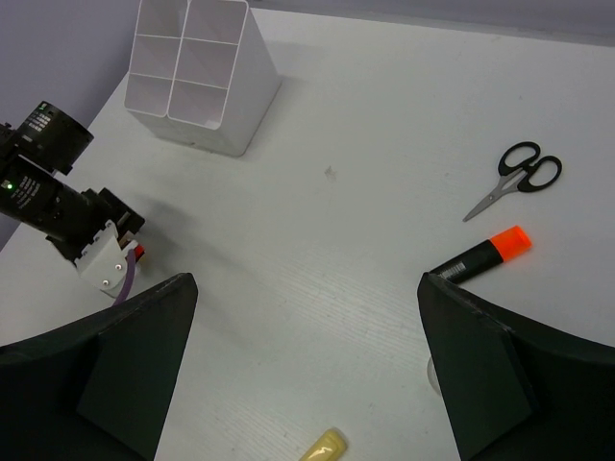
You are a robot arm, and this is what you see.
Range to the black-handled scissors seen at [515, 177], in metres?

0.409 metres

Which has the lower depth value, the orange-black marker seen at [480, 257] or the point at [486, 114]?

The orange-black marker seen at [480, 257]

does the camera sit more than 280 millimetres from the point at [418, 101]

Yes

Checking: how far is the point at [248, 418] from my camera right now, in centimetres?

40.0 centimetres

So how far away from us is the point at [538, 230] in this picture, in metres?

0.382 metres

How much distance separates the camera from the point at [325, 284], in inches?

17.0 inches

